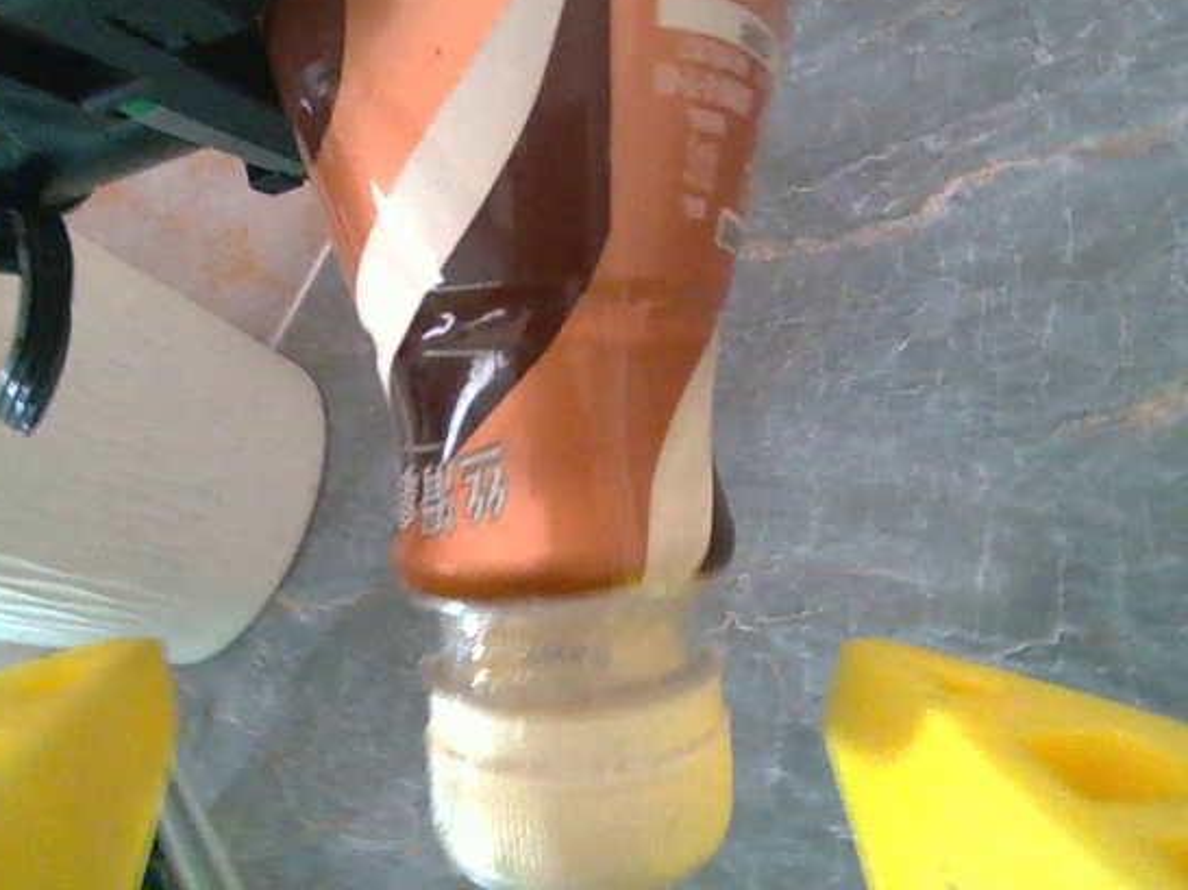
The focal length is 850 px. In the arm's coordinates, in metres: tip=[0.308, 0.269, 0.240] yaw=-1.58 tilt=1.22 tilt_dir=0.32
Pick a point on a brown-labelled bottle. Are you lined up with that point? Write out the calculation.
Brown-labelled bottle: pixel (545, 214)
Going straight down, the gripper lands at: (1049, 857)
Error right in the image ≈ 0.031 m (measured in the arm's xy plane; from this camera angle, the point appears left of the landing spot)
Error up in the image ≈ 0.029 m
Image right, in the arm's axes = (cos(yaw), sin(yaw)) = (cos(-1.58), sin(-1.58)) = (-0.009, -1.000)
Image up, in the arm's axes = (-sin(yaw), cos(yaw)) = (1.000, -0.009)
Move = error right × image right + error up × image up = 0.031 × (-0.009, -1.000) + 0.029 × (1.000, -0.009) = (0.029, -0.031) m
Target = tip + move = (0.308, 0.269) + (0.029, -0.031) = (0.337, 0.238) m
Distance to move = √(0.029² + (-0.031)²) = 0.042 m
Lined up (within 0.02 m)? 0.042 ≥ 0.02, so no
